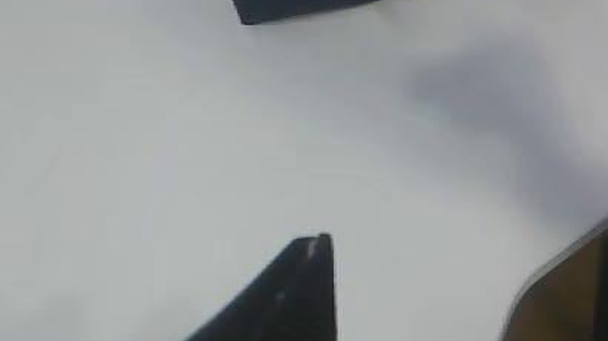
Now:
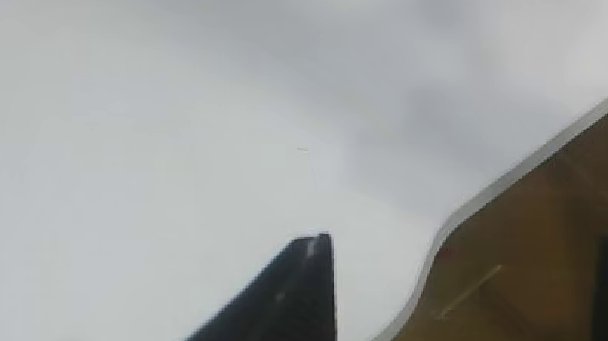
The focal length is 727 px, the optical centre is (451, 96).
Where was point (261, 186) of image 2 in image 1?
[363, 236]
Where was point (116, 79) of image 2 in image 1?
[232, 125]
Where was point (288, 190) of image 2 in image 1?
[386, 241]
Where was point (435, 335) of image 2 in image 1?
hidden
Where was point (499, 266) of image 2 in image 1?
hidden
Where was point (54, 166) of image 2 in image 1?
[182, 207]
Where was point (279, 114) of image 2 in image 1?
[377, 167]
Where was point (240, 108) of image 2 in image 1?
[342, 160]
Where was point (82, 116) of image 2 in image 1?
[204, 160]
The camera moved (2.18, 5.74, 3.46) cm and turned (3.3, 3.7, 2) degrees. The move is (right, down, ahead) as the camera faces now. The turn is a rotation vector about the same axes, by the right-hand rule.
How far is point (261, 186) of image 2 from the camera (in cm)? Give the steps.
In image 1: (363, 236)
Lens distortion: small
With the camera's turn undone = (363, 236) rotated by (-3.3, -3.7, -2) degrees = (319, 285)
Shift in y = 285 - 186 = 99 px
Pixels from centre = 285 - 96 = 189 px
Depth = (focal length · move down - pixels from centre · move ahead) / shift = (727 · 5.74 - 189 · 3.46) / 99 = (4172.98 - 653.94) / 99 = 3519.04 / 99 = 35.5 cm
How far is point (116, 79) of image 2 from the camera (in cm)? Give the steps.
In image 1: (232, 125)
Lens distortion: small
With the camera's turn undone = (232, 125) rotated by (-3.3, -3.7, -2) degrees = (181, 177)
Shift in y = 177 - 79 = 98 px
Pixels from centre = 177 - 96 = 81 px
Depth = (focal length · move down - pixels from centre · move ahead) / shift = (727 · 5.74 - 81 · 3.46) / 98 = (4172.98 - 280.26) / 98 = 3892.72 / 98 = 39.7 cm
